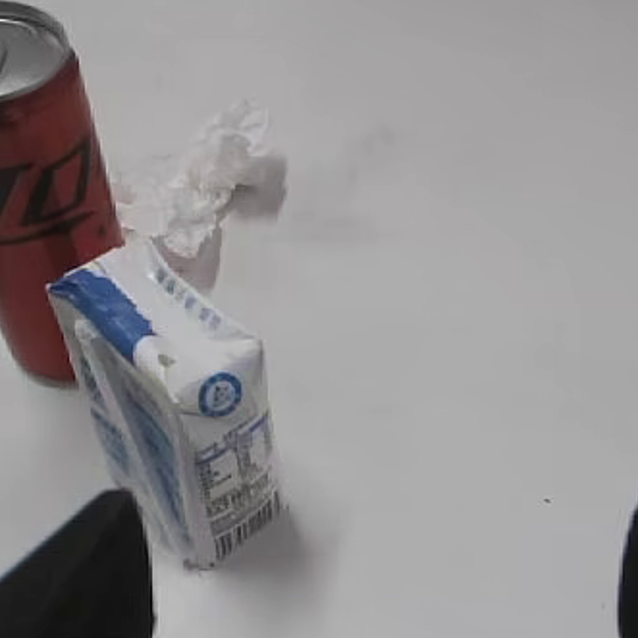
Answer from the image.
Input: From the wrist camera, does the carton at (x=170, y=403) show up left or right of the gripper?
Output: Left
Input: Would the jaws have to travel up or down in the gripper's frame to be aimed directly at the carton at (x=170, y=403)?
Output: Down
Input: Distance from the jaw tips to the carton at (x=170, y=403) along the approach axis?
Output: 138 mm
